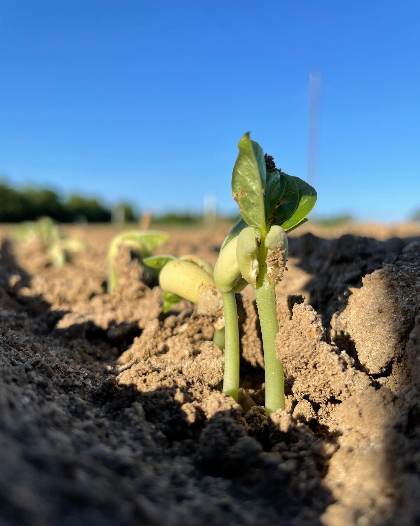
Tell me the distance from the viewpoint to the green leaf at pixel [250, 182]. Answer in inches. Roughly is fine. 6 in.
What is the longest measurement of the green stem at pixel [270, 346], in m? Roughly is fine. 0.04 m.
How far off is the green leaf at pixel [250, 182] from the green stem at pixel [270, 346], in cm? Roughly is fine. 4 cm.
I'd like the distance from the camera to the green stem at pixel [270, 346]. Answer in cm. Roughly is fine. 15 cm.
